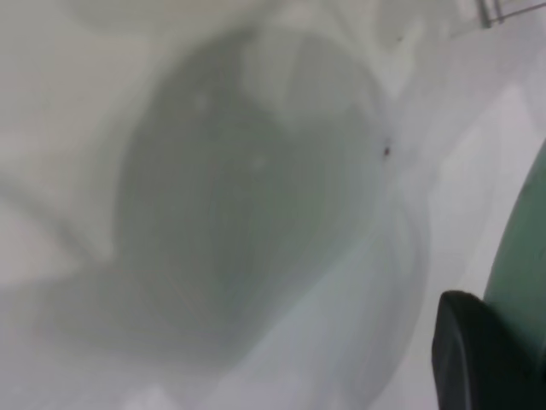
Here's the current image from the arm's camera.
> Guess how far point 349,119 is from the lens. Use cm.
Roughly 27.6 centimetres from the viewpoint.
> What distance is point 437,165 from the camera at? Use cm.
Roughly 33.4 centimetres from the viewpoint.
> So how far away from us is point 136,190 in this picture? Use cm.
It's about 19.4 centimetres away.
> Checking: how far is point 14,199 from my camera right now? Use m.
0.165 metres or so.
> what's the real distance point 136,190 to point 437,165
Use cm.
That's roughly 20.9 centimetres.
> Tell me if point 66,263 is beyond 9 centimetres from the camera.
yep
